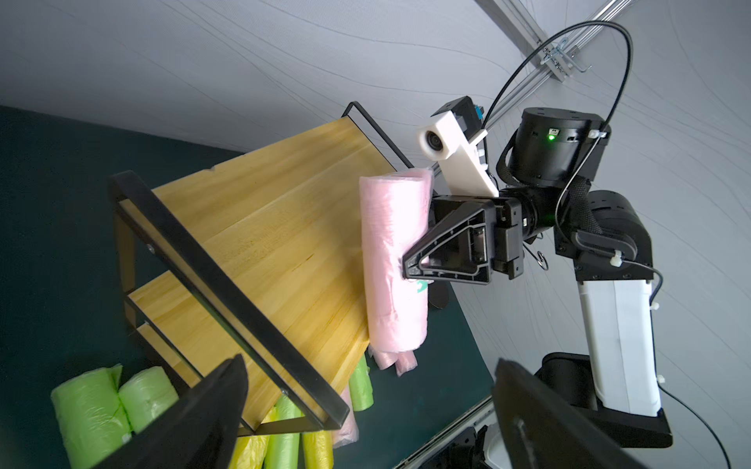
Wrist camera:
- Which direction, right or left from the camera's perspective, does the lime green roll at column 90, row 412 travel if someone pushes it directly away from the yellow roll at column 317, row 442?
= left
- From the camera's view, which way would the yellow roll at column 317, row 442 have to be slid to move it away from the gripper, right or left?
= left
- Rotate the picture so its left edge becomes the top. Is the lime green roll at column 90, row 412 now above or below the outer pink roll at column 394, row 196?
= above
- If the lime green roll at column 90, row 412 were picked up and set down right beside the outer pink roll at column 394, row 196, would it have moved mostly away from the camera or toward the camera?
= toward the camera
